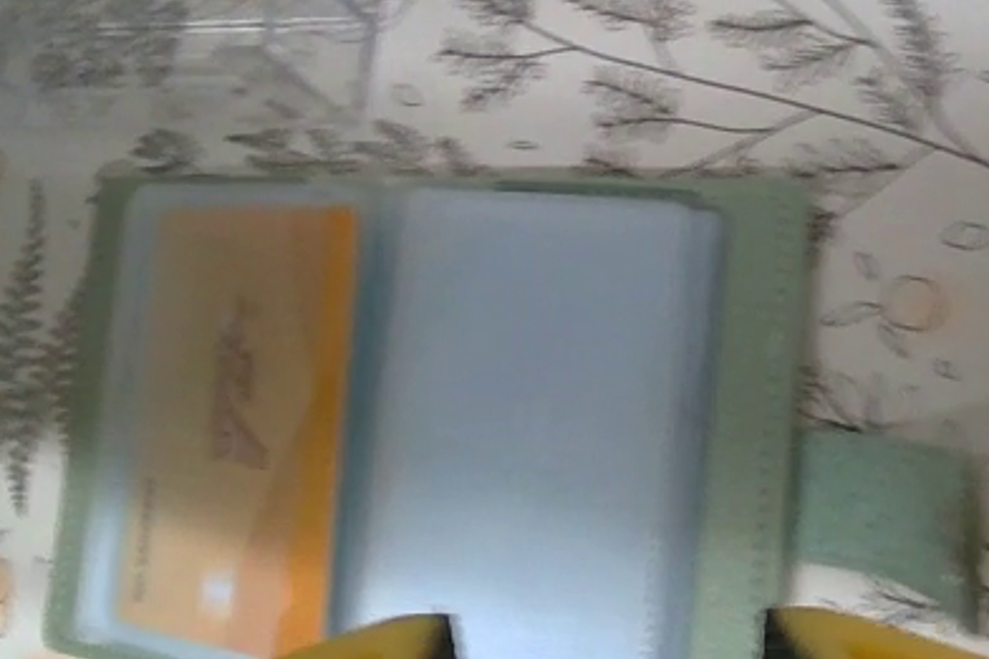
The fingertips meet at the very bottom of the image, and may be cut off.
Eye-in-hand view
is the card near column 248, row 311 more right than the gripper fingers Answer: no
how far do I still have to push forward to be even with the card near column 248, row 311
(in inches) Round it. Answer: Looking down the gripper's axis, the fingertips are behind the card near column 248, row 311 by 4 in.
